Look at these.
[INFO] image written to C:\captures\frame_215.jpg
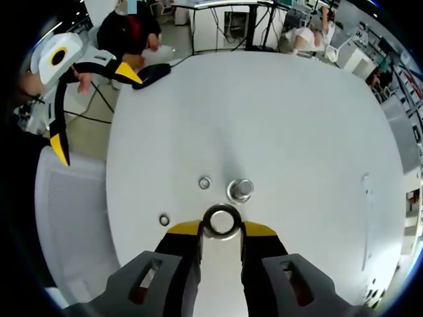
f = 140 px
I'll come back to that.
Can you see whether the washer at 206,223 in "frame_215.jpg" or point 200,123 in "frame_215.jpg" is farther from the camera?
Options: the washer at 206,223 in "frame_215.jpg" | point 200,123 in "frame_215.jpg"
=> point 200,123 in "frame_215.jpg"
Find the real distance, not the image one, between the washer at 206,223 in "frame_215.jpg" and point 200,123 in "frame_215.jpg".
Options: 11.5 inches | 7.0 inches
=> 7.0 inches
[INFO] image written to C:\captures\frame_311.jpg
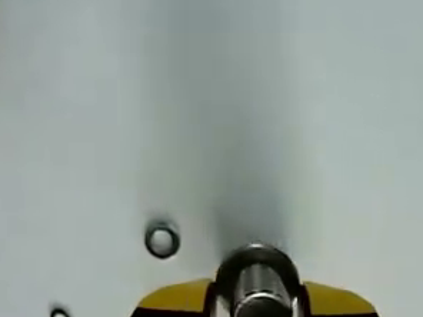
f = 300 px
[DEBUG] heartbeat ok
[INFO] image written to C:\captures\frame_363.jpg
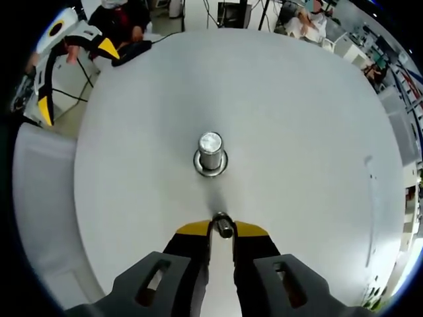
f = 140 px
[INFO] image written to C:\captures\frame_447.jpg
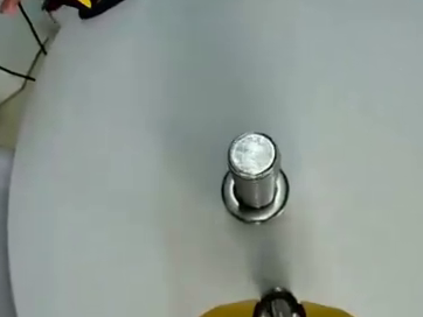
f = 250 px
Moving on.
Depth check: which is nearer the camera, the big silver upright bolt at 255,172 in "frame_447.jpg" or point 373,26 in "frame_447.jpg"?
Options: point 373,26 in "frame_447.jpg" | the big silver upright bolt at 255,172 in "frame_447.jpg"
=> the big silver upright bolt at 255,172 in "frame_447.jpg"
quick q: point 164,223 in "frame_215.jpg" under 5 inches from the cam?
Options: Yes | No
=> No
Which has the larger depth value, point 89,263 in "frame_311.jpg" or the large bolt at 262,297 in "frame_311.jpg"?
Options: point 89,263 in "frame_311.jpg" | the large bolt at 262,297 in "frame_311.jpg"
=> point 89,263 in "frame_311.jpg"
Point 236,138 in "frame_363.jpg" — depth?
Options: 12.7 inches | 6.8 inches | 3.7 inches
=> 6.8 inches
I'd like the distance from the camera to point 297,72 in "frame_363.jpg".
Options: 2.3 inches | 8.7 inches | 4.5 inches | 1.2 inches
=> 8.7 inches
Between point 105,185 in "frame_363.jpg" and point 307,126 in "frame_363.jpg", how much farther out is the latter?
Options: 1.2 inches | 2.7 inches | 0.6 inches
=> 1.2 inches
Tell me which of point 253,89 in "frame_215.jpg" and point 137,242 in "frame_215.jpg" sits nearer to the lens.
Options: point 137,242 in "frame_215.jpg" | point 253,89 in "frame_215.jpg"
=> point 137,242 in "frame_215.jpg"
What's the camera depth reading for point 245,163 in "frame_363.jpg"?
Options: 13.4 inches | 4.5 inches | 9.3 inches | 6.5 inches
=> 6.5 inches
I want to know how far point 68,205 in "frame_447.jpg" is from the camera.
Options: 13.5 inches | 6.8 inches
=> 6.8 inches
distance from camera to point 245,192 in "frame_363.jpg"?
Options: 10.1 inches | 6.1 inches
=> 6.1 inches
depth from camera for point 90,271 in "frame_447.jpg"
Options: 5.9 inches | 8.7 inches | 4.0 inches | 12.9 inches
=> 5.9 inches
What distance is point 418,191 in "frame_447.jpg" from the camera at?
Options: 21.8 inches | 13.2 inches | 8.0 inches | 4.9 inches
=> 4.9 inches
